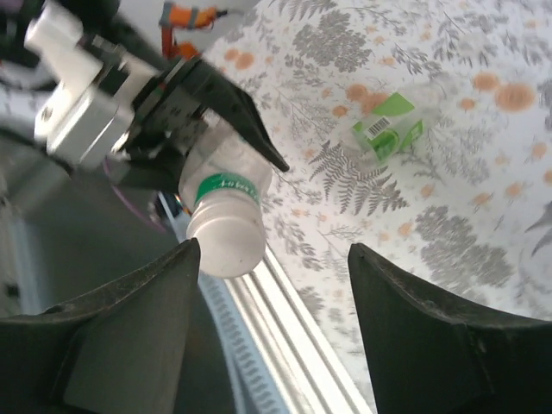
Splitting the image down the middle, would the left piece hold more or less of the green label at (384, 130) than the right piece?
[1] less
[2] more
[1]
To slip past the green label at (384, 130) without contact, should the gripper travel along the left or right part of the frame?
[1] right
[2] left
[2]
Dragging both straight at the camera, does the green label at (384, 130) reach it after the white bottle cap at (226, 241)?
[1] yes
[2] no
[1]
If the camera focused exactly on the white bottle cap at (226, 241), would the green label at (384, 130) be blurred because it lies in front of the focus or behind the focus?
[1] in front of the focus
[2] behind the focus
[2]
